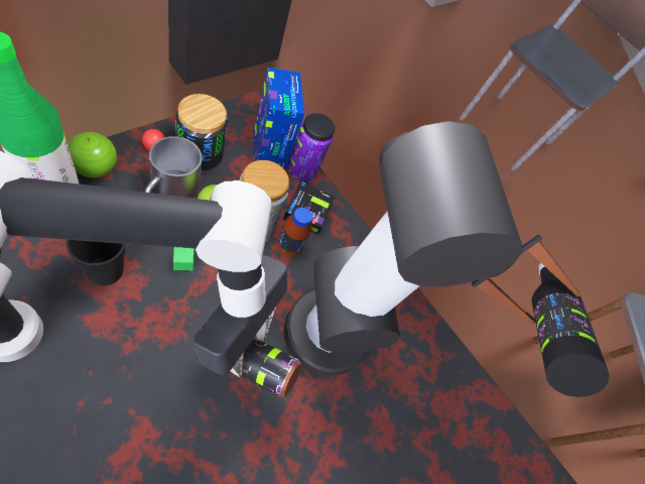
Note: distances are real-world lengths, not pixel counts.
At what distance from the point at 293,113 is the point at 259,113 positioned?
5.06 inches

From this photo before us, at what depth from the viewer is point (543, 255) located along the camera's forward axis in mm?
694

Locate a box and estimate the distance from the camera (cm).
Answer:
(313, 203), 83.8 cm

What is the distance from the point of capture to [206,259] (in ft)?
1.358

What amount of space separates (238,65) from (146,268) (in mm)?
1597

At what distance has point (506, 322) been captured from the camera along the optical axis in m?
1.819

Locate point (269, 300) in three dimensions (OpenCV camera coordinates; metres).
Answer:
(-0.063, 0.070, 0.528)

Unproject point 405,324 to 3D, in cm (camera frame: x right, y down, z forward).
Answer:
(14.9, 14.7, 79.8)

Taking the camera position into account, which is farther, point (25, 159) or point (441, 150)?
point (25, 159)

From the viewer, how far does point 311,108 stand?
210.4 cm

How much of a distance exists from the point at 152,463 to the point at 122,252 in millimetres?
286

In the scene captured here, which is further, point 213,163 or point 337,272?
point 213,163

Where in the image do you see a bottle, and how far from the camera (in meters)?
(30, 123), 0.553 meters

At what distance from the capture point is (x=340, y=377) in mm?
717

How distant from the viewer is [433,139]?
0.398 metres

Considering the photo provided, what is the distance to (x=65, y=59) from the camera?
1.837 meters

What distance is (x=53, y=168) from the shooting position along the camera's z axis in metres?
0.626

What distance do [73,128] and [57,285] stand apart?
1.267 meters

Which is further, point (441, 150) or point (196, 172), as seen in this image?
point (196, 172)
